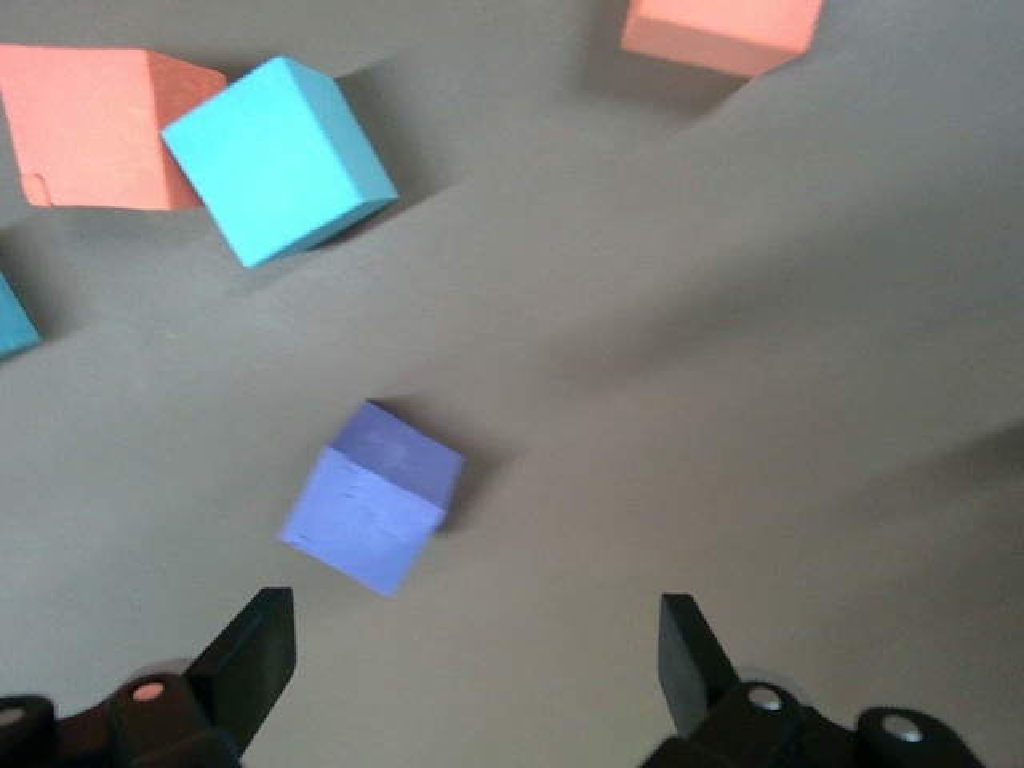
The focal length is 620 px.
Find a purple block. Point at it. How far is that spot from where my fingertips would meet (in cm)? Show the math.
Where the fingertips would meet: pixel (478, 625), depth ≈ 16.4 cm
Purple block: pixel (375, 498), depth ≈ 29.1 cm
Forward = object depth - fingertip depth = 29.1 - 16.4 = 12.7 cm
Right of the fingertips ≈ -5.6 cm
Down from the fingertips ≈ -1.2 cm
Straight-line distance = √(forward² + right² + down²) = √(12.7² + (-5.6)² + (-1.2)²) = 13.9 cm
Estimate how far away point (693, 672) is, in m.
0.119
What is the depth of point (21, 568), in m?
0.389
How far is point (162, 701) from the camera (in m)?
0.101
